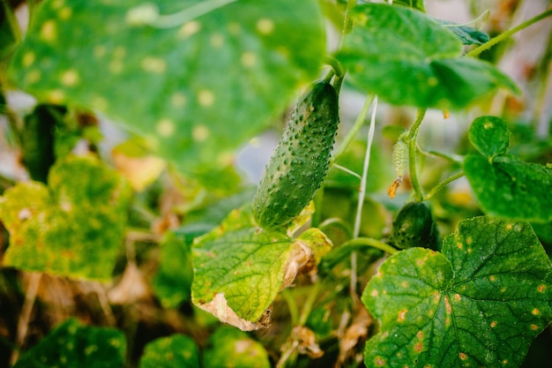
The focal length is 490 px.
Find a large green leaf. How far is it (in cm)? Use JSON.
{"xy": [414, 60], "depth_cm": 27.3}
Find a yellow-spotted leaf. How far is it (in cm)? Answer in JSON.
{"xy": [248, 268], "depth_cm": 36.0}
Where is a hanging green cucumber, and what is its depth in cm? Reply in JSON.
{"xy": [299, 158], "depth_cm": 33.8}
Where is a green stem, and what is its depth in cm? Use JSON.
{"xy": [414, 154], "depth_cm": 35.1}
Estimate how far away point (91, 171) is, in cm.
49.8
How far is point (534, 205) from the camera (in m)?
0.287
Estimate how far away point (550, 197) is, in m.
0.290
